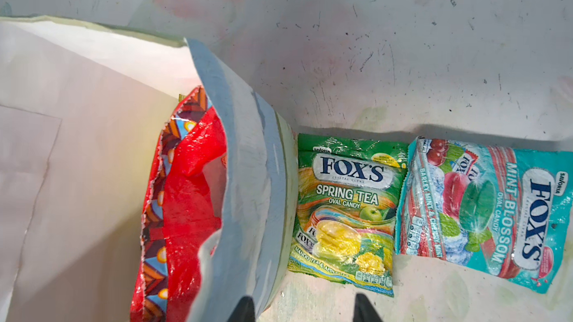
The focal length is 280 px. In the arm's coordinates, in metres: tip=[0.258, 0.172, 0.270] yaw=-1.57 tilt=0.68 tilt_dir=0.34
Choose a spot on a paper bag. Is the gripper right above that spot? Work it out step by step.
Paper bag: pixel (22, 189)
Going straight down, the gripper lands at: (349, 234)
Gap right in the picture ≈ -0.195 m
Gap up in the picture ≈ 0.042 m
Picture right, in the arm's axes = (cos(yaw), sin(yaw)) = (cos(-1.57), sin(-1.57)) = (0.001, -1.000)
Picture up, in the arm's axes = (-sin(yaw), cos(yaw)) = (1.000, 0.001)
Move = gap right * picture right + gap up * picture up = -0.195 * (0.001, -1.000) + 0.042 * (1.000, 0.001) = (0.042, 0.195) m
Goal = tip + move = (0.258, 0.172) + (0.042, 0.195) = (0.300, 0.367) m
Distance to move = sqrt(0.042^2 + 0.195^2) = 0.199 m
Lined up (within 0.02 m)? 0.199 >= 0.02, so no
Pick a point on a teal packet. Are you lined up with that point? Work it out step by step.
Teal packet: pixel (486, 200)
Going straight down, the gripper lands at: (349, 234)
Gap right in the picture ≈ 0.138 m
Gap up in the picture ≈ 0.034 m
Picture right, in the arm's axes = (cos(yaw), sin(yaw)) = (cos(-1.57), sin(-1.57)) = (0.001, -1.000)
Picture up, in the arm's axes = (-sin(yaw), cos(yaw)) = (1.000, 0.001)
Move = gap right * picture right + gap up * picture up = 0.138 * (0.001, -1.000) + 0.034 * (1.000, 0.001) = (0.034, -0.138) m
Goal = tip + move = (0.258, 0.172) + (0.034, -0.138) = (0.292, 0.034) m
Distance to move = sqrt(0.034^2 + (-0.138)^2) = 0.142 m
Lined up (within 0.02 m)? 0.142 >= 0.02, so no
